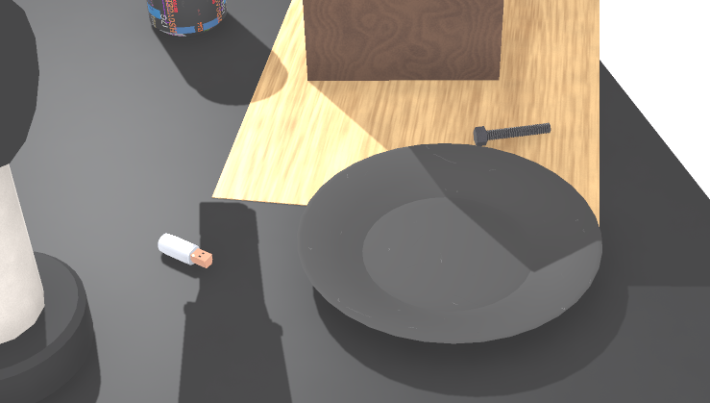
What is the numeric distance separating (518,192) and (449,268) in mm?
85

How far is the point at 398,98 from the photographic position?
2.945ft

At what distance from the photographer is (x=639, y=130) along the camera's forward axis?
85.7cm

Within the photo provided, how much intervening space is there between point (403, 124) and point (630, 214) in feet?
0.610

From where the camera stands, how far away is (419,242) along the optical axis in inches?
29.90

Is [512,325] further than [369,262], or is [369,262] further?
[369,262]

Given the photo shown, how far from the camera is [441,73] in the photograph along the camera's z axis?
91.2cm

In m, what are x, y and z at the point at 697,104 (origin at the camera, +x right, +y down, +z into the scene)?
(0.438, -0.124, 1.485)

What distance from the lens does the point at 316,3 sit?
876 mm

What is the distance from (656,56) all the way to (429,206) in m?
0.884

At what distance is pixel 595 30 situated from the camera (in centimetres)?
96.7

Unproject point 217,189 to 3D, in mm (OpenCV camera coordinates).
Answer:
(-97, -8, 815)

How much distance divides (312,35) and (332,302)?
0.900 feet

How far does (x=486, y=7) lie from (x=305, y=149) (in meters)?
0.175

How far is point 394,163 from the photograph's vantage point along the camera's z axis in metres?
0.807

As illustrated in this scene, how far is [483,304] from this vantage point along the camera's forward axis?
0.713 meters

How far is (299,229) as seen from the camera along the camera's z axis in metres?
0.750

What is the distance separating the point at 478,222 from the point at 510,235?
0.94 inches

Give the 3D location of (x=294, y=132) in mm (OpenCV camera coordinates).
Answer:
(-46, -52, 867)
